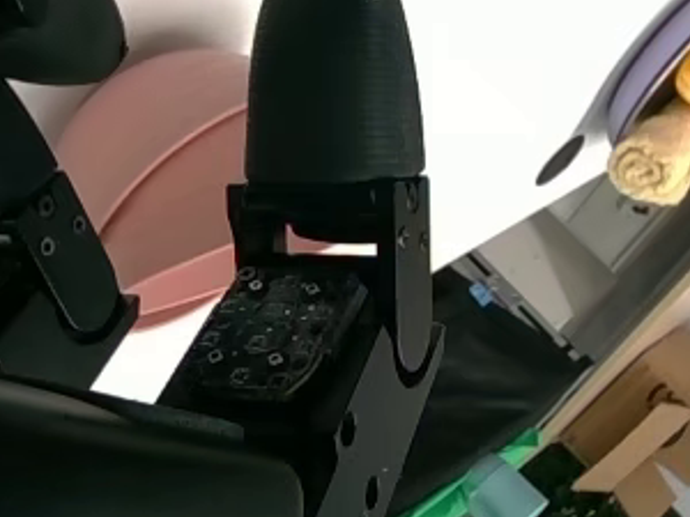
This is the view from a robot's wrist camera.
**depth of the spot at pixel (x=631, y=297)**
2.1 metres

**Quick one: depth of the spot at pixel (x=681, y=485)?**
2.3 metres

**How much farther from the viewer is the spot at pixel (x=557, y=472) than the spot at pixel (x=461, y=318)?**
1.1 metres

